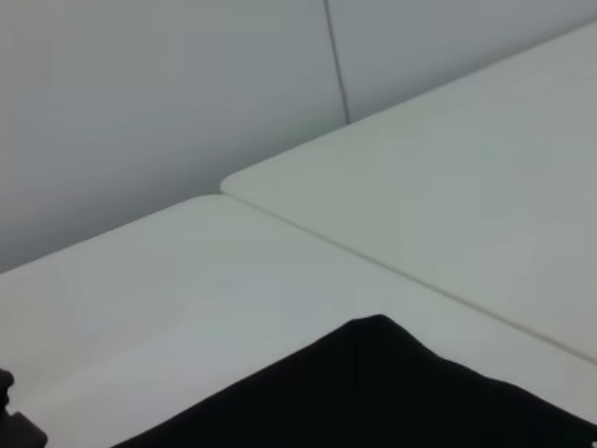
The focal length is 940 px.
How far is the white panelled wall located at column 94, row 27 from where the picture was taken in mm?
835

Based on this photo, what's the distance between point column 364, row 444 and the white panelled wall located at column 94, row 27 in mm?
499

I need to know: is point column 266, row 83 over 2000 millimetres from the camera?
no

